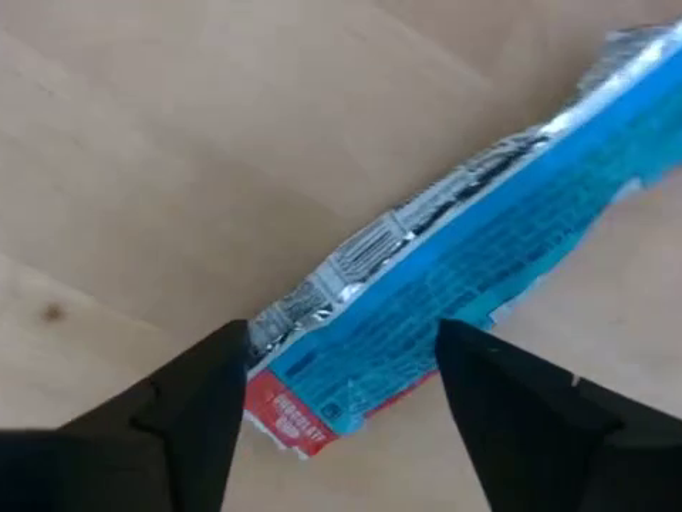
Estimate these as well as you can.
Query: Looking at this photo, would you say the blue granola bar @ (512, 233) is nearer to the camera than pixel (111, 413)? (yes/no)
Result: no
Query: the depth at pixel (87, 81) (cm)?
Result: 10.4cm
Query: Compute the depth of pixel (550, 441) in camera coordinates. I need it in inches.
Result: 2.8in
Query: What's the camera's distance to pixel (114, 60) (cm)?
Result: 10.4cm
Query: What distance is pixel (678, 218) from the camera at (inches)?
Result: 5.2in
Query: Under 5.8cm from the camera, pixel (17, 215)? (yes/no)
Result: no
